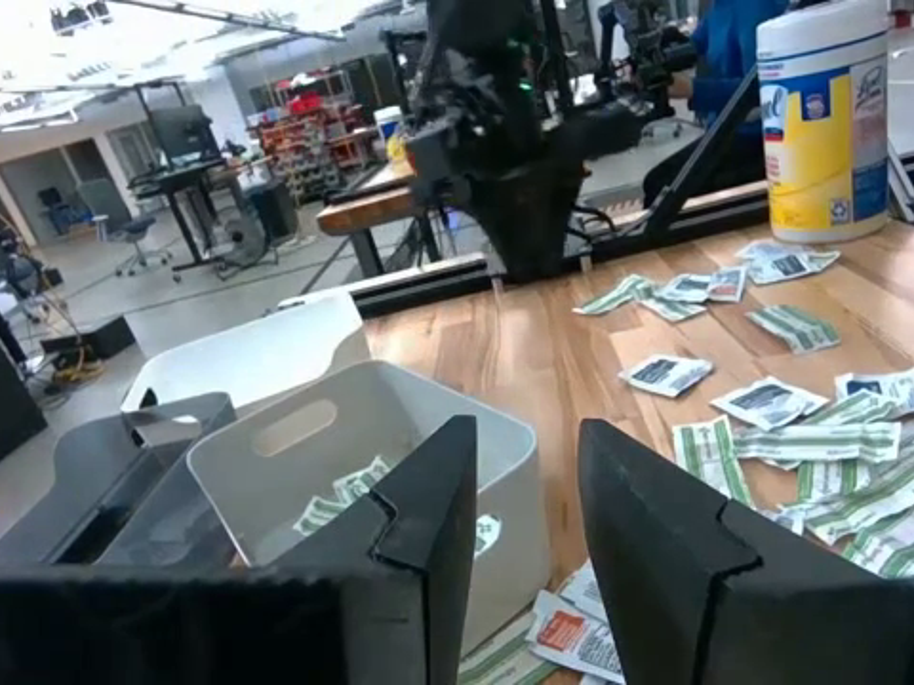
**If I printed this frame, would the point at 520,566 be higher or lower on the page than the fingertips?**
Lower.

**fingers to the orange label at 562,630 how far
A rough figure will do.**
Around 8 inches.

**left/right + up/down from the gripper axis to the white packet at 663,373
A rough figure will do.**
5 inches to the right / 4 inches down.

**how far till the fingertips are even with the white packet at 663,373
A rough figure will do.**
Around 12 inches.

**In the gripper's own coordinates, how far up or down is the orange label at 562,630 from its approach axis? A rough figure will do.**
6 inches down.

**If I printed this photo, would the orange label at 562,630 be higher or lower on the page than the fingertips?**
Lower.

